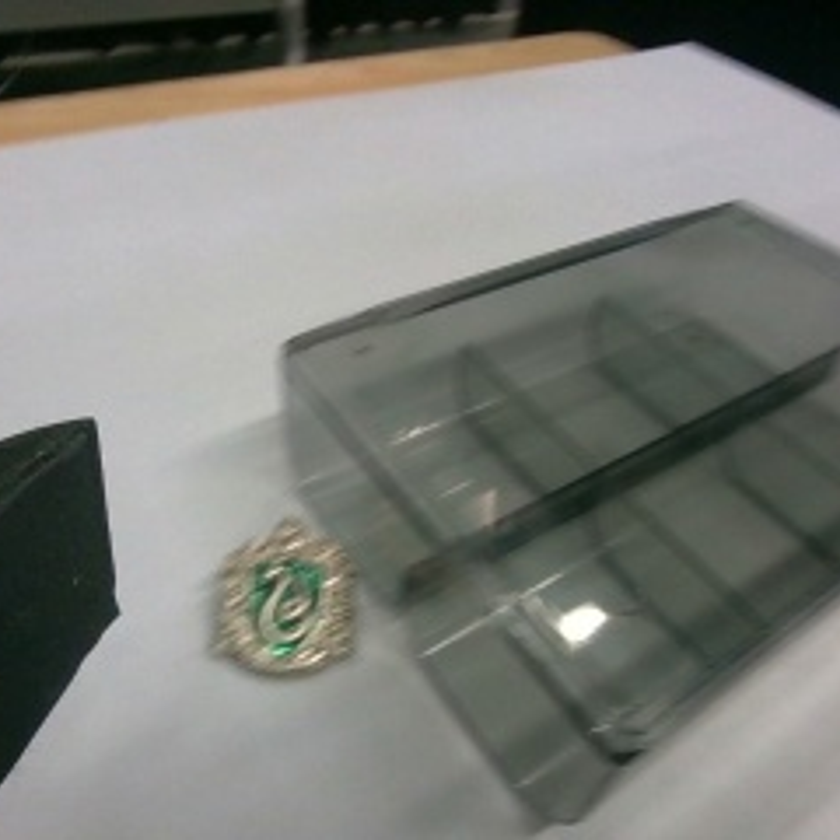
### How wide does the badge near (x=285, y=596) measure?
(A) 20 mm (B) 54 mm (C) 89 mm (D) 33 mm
D

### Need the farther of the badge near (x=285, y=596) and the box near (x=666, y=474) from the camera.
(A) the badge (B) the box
B

